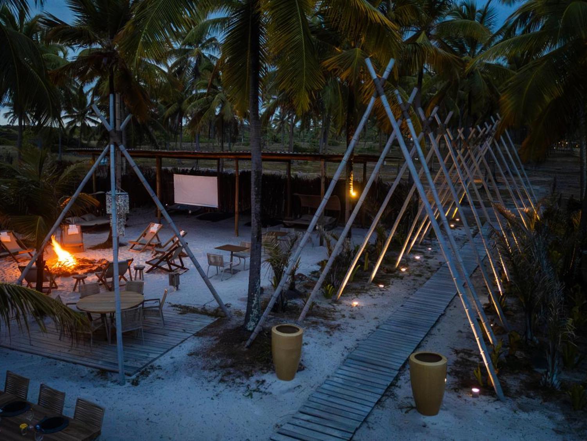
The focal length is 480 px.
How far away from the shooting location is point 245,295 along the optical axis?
1038 centimetres

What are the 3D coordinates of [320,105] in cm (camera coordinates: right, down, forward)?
(135, -582, 2449)

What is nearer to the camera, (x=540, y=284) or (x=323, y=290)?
(x=540, y=284)

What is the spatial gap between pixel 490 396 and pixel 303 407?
247 centimetres

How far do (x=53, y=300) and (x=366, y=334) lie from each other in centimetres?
545

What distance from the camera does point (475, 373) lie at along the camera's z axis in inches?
260

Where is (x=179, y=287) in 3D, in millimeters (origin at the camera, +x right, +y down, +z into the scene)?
(-2621, 1542, 10912)

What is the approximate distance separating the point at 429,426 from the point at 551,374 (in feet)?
6.87

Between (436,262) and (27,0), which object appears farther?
(436,262)

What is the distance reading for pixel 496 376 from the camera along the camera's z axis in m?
6.35

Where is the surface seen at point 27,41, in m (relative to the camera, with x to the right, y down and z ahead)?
(-5.18, -3.48, 9.02)

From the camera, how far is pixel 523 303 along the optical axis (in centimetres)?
782

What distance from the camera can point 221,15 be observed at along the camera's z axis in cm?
805

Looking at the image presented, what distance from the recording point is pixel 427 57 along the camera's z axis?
11315 millimetres

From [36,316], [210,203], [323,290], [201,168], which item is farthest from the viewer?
[201,168]

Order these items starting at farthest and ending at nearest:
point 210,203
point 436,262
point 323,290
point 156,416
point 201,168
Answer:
point 201,168 → point 210,203 → point 436,262 → point 323,290 → point 156,416

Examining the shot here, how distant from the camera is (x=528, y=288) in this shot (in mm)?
7592

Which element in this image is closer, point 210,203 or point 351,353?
point 351,353

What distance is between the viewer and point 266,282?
11256mm

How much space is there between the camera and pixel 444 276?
469 inches

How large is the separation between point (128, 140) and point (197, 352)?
30690 millimetres

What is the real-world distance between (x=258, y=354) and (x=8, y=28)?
683 cm

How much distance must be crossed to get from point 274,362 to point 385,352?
190 cm
